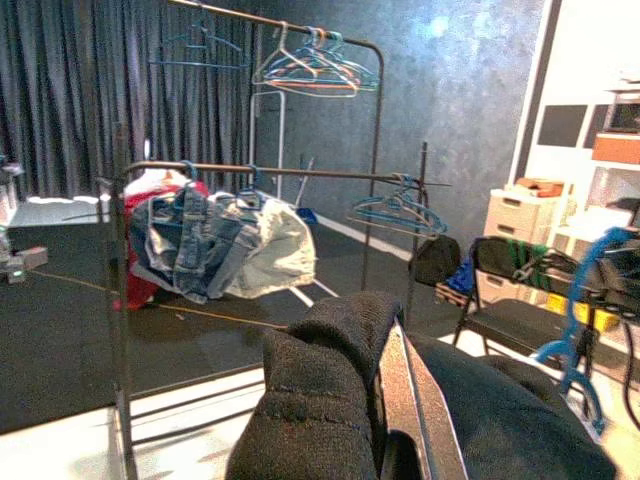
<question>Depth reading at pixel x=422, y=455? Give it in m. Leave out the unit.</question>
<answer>0.066</answer>
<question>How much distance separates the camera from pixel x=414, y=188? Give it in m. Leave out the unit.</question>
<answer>1.387</answer>
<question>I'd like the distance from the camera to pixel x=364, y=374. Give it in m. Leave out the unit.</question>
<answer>0.081</answer>
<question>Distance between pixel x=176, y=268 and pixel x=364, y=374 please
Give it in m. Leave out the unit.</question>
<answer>0.930</answer>
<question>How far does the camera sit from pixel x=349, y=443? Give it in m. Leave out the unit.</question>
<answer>0.065</answer>
